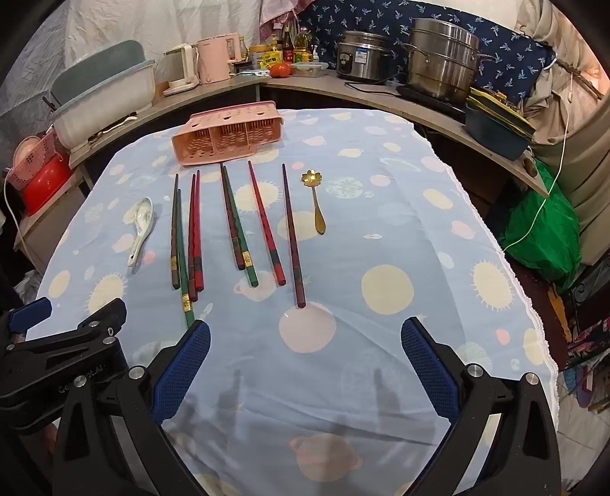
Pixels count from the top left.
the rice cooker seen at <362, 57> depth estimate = 0.73 metres.
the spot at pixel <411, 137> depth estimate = 0.43 metres.
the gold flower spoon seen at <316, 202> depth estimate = 0.30 metres.
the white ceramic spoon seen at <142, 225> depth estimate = 0.27 metres.
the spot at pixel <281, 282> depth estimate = 0.22 metres.
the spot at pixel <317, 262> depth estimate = 0.24 metres.
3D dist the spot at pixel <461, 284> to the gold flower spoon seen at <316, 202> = 0.20 metres.
